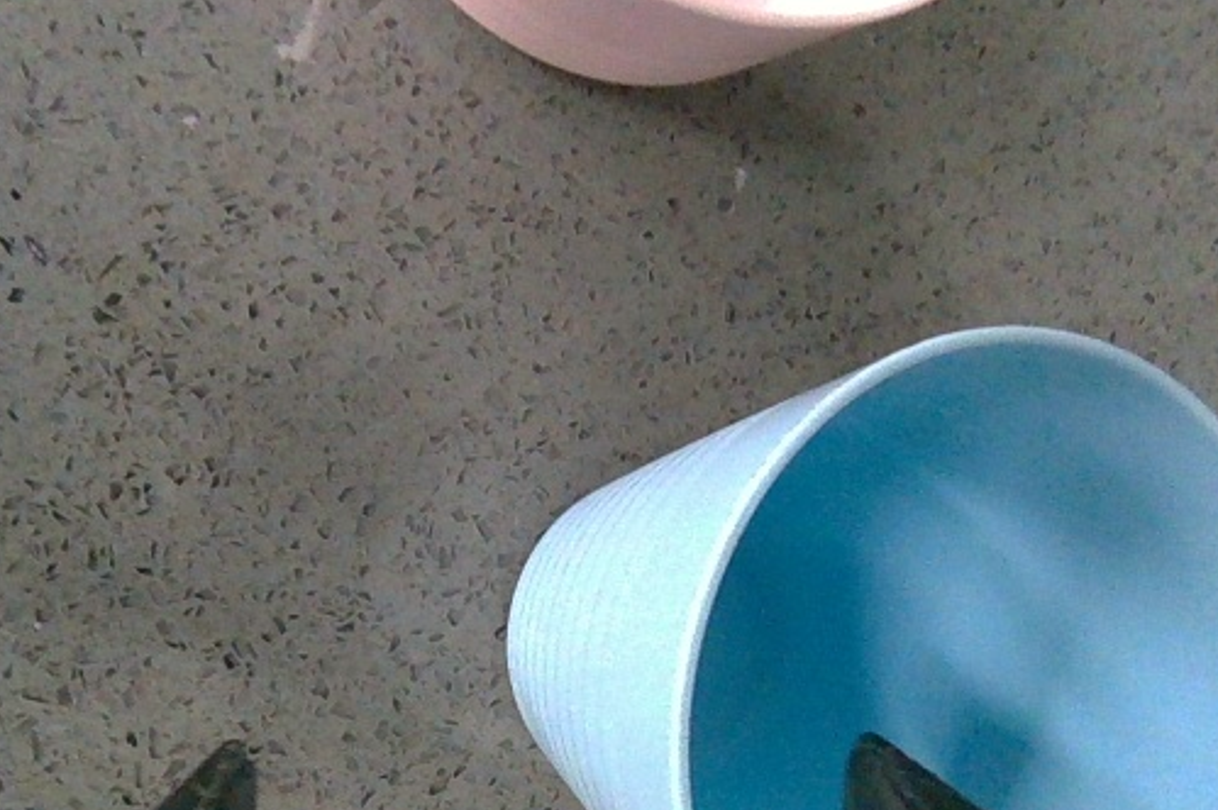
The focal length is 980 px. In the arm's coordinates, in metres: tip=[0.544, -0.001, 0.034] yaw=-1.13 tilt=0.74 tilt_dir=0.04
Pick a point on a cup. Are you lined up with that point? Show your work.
Cup: pixel (975, 552)
Spot straight below the gripper: (550, 763)
Offset right in the image ≈ 0.067 m
Offset up in the image ≈ 0.027 m
Image right, in the arm's axes = (cos(yaw), sin(yaw)) = (cos(-1.13), sin(-1.13)) = (0.427, -0.904)
Image up, in the arm's axes = (-sin(yaw), cos(yaw)) = (0.904, 0.427)
Move = offset right × image right + offset up × image up = 0.067 × (0.427, -0.904) + 0.027 × (0.904, 0.427) = (0.053, -0.049) m
Target = tip + move = (0.544, -0.001) + (0.053, -0.049) = (0.597, -0.050) m
Distance to move = √(0.053² + (-0.049)²) = 0.072 m
Lined up (within 0.02 m)? 0.072 ≥ 0.02, so no
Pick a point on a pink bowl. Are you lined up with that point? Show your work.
Pink bowl: pixel (616, 15)
Spot straight below the gripper: (550, 763)
Offset right in the image ≈ 0.018 m
Offset up in the image ≈ 0.104 m
Image right, in the arm's axes = (cos(yaw), sin(yaw)) = (cos(-1.13), sin(-1.13)) = (0.427, -0.904)
Image up, in the arm's axes = (-sin(yaw), cos(yaw)) = (0.904, 0.427)
Move = offset right × image right + offset up × image up = 0.018 × (0.427, -0.904) + 0.104 × (0.904, 0.427) = (0.102, 0.028) m
Target = tip + move = (0.544, -0.001) + (0.102, 0.028) = (0.646, 0.027) m
Distance to move = √(0.102² + 0.028²) = 0.106 m
Lined up (within 0.02 m)? 0.106 ≥ 0.02, so no
